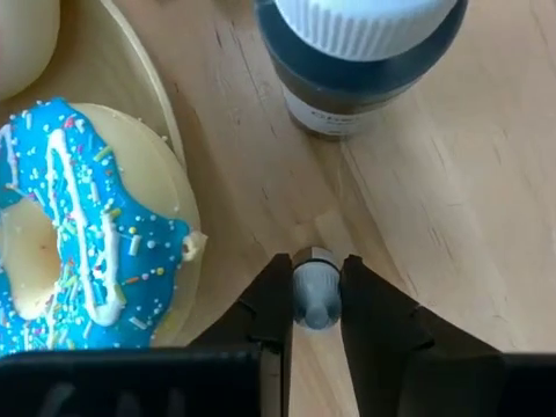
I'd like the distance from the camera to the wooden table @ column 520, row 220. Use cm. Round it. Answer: about 13 cm
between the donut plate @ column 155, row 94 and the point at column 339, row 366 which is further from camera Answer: the point at column 339, row 366
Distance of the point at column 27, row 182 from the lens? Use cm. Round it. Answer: about 10 cm
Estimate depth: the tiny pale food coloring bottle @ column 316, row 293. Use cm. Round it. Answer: about 10 cm
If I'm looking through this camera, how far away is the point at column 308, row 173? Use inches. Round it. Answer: about 5 in
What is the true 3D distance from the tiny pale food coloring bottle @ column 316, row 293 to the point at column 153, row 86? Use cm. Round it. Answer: about 8 cm
